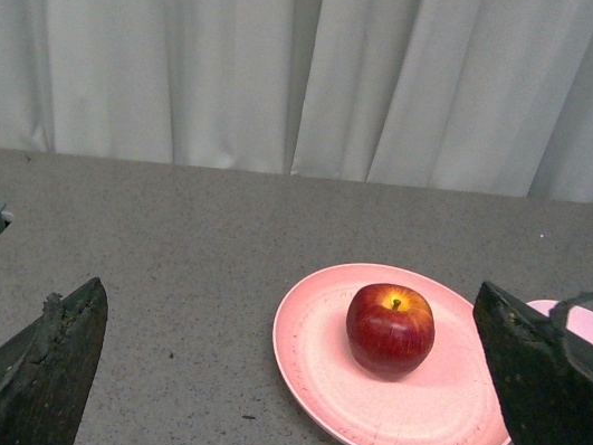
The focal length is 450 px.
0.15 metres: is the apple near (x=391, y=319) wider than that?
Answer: no
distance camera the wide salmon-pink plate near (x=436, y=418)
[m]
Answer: Looks like 0.379 metres.
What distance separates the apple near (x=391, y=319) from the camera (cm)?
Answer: I'd say 38.2 centimetres.
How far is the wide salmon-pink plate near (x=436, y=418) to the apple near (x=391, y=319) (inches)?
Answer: Approximately 3.7 inches.
